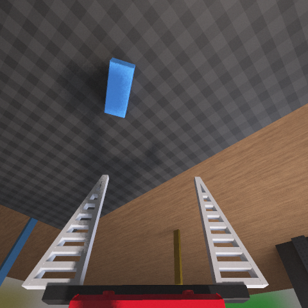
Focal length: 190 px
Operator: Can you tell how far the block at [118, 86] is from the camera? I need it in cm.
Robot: Roughly 24.5 centimetres.
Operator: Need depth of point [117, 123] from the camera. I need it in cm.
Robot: 30.2 centimetres from the camera.
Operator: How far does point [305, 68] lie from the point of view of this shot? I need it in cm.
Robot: Close to 23.1 centimetres.
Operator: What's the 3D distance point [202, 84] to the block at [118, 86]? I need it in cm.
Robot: approx 11.3 centimetres
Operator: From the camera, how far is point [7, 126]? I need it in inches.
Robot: Looks like 12.5 inches.
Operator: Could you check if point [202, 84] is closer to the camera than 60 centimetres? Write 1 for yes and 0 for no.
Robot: 1
